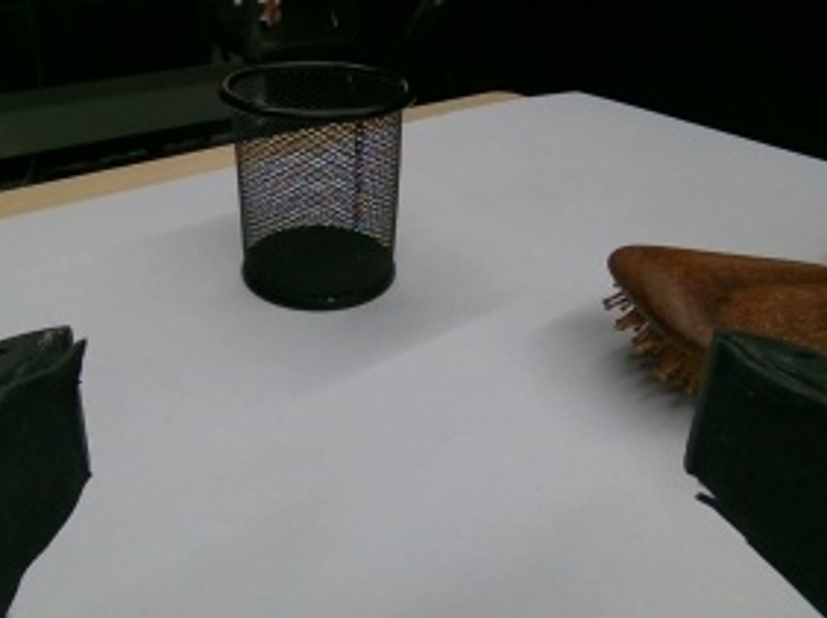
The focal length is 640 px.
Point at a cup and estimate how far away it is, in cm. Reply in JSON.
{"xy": [315, 183], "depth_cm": 27.9}
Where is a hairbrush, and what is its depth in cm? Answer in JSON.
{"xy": [781, 300], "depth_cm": 24.5}
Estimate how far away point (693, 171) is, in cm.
48.6
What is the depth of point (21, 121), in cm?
149.8
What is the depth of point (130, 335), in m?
0.30
